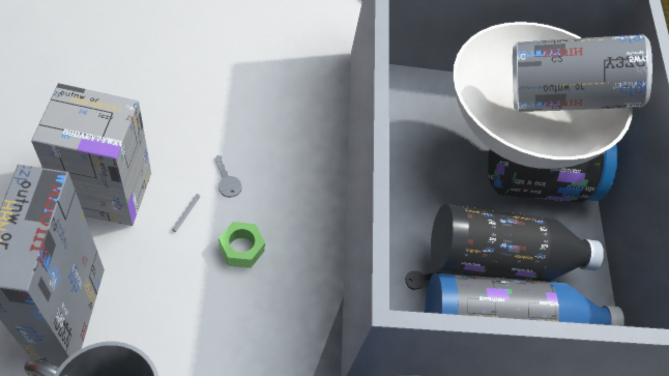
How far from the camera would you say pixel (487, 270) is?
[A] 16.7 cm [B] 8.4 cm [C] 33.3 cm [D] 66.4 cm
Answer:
[D] 66.4 cm
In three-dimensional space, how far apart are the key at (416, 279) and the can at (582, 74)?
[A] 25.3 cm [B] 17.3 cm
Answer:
[A] 25.3 cm
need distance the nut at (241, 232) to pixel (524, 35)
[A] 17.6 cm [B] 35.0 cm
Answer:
[B] 35.0 cm
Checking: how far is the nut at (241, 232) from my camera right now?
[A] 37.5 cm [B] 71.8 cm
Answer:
[B] 71.8 cm
